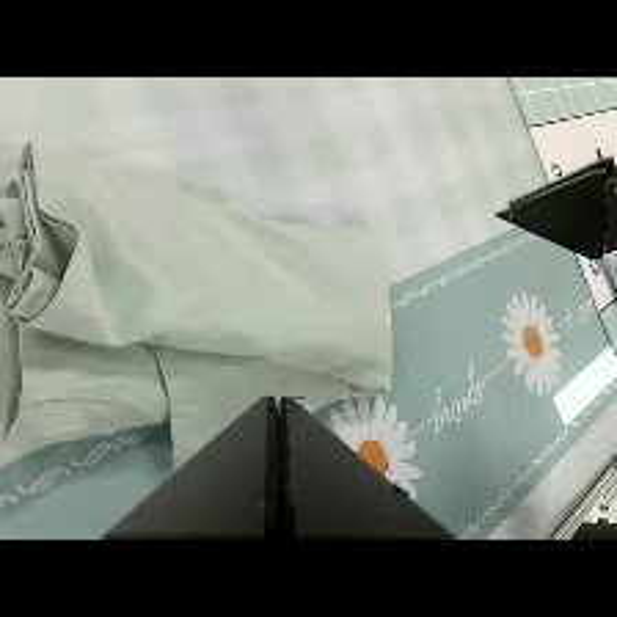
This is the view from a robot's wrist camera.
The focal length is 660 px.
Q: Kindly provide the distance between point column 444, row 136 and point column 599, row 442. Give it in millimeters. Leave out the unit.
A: 417
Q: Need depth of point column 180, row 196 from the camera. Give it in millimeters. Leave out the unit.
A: 508
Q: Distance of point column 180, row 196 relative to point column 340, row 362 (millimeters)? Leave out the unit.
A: 194
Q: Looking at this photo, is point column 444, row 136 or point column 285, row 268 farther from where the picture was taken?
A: point column 444, row 136
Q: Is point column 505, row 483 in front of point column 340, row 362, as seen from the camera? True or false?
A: False
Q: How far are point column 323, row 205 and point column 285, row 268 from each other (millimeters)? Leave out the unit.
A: 85
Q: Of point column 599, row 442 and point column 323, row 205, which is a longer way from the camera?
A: point column 599, row 442
